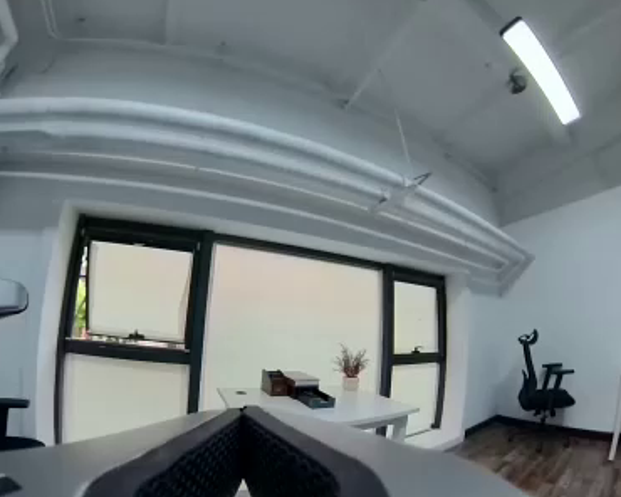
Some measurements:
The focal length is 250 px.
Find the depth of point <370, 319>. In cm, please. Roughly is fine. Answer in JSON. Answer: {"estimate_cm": 228}
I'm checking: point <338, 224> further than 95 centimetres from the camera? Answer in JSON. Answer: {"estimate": true}
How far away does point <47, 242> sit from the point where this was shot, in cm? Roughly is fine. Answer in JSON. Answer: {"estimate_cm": 94}
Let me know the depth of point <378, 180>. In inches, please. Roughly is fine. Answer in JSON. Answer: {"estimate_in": 60}
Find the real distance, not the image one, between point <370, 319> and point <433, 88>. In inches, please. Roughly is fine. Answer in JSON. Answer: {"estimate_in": 90}
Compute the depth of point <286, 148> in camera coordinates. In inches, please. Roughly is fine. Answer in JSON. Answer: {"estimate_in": 49}
